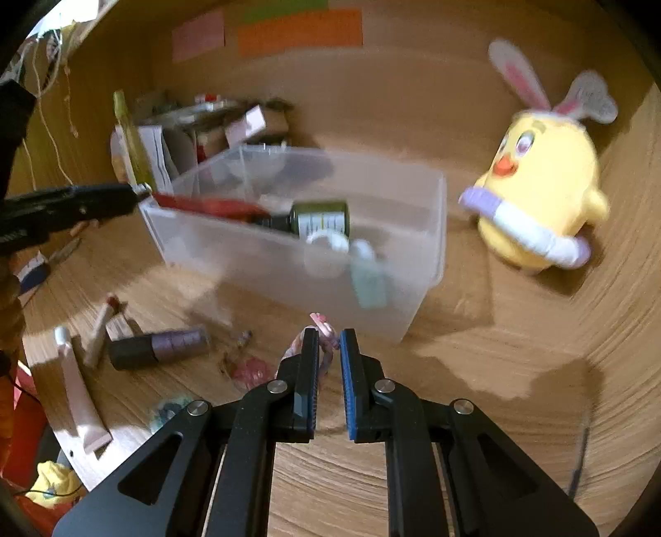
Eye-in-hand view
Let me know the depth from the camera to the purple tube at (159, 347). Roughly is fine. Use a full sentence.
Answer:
From the viewpoint of this photo, the purple tube at (159, 347) is 6 in away.
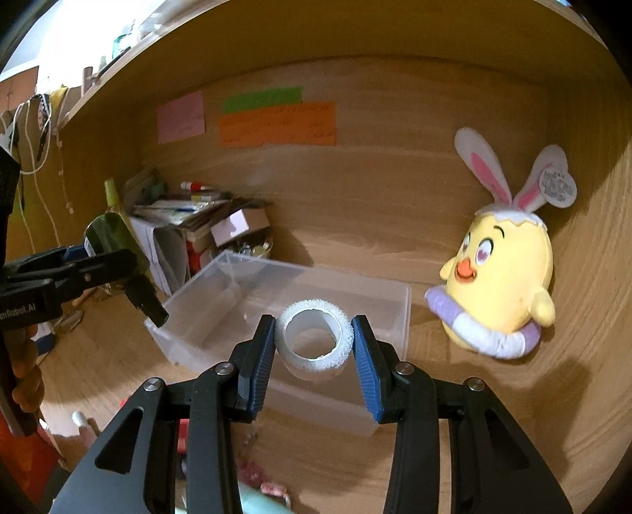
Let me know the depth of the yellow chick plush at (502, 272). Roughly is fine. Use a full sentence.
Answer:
From the viewpoint of this photo, the yellow chick plush at (502, 272) is 7 in away.
